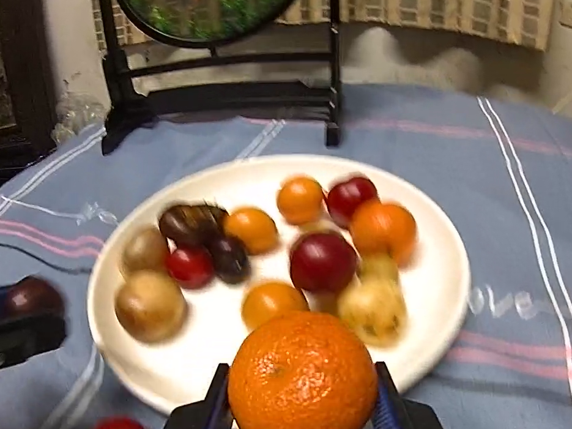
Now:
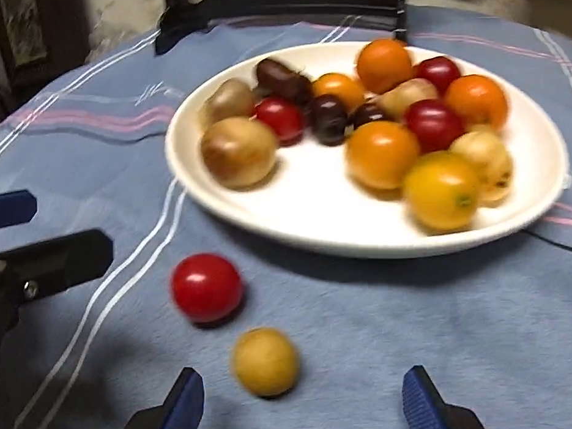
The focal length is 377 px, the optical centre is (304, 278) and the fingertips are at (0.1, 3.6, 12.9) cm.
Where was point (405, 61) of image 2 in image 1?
[311, 193]
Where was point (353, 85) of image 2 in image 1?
[265, 221]
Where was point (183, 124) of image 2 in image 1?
[104, 271]
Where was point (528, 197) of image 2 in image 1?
[425, 337]
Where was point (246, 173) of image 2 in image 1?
[152, 331]
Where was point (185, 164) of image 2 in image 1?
[100, 322]
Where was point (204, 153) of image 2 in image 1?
[117, 310]
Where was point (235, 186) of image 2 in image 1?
[145, 340]
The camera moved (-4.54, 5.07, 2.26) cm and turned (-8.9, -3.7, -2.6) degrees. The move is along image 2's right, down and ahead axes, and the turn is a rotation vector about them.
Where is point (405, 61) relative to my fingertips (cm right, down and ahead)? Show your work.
Match in image 1: (311, 193)
Lens distortion: too large to triangulate
Depth ≈ 22.1 cm
Right of the camera ≈ 6.9 cm
Down from the camera ≈ -14.9 cm
From the fingertips = (right, down, depth) - fingertips = (6.9, -14.9, 22.1) - (0.1, 3.6, 12.9) = (6.8, -18.5, 9.2) cm
If I closed now, would that point be between the fingertips? no
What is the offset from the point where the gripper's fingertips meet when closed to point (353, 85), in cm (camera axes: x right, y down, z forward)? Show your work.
Match in image 1: (265, 221)
Lens distortion: too large to triangulate
Depth ≈ 23.2 cm
Right of the camera ≈ 3.3 cm
Down from the camera ≈ -13.1 cm
From the fingertips = (right, down, depth) - fingertips = (3.3, -13.1, 23.2) - (0.1, 3.6, 12.9) = (3.2, -16.7, 10.3) cm
If I closed now, would that point be between the fingertips? no
